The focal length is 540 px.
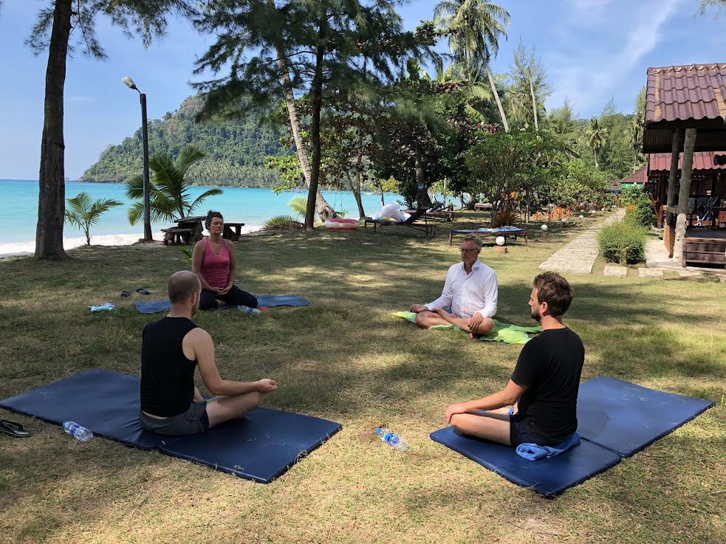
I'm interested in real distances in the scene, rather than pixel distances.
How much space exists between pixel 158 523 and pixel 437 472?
139 cm

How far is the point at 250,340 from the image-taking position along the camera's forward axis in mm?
5184

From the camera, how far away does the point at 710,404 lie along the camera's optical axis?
12.3ft

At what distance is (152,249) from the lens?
1238cm

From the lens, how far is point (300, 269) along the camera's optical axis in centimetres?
970

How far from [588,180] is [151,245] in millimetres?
28045

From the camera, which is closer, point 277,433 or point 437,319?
point 277,433

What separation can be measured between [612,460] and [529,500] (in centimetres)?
68

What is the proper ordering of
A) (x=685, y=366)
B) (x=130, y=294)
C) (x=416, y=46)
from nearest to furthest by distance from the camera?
(x=685, y=366), (x=130, y=294), (x=416, y=46)

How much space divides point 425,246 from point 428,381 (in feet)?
32.7

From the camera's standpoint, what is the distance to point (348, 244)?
14.0 m

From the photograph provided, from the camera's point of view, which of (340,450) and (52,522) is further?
(340,450)

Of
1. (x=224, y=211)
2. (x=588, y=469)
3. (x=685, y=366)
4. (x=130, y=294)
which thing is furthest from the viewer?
(x=224, y=211)

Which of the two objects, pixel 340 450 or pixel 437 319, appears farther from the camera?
pixel 437 319

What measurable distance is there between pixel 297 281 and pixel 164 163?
8.54 meters

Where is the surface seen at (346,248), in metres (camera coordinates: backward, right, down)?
(-13.18, -0.40, -0.58)

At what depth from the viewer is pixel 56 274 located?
27.5 feet

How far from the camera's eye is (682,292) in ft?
25.8

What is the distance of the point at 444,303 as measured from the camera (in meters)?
5.72

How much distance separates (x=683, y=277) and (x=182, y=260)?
897 centimetres

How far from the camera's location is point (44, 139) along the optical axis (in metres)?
9.67

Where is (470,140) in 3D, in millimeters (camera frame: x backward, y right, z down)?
(-22938, 4617, -5629)

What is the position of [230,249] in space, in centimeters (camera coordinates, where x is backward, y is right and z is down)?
(-638, -158, -26)
